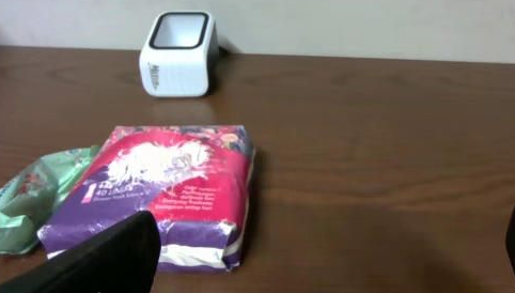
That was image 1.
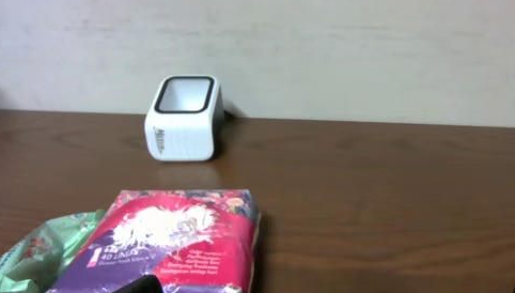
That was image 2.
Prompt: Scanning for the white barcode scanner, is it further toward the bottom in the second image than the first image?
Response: yes

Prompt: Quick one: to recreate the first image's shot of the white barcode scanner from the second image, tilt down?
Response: yes

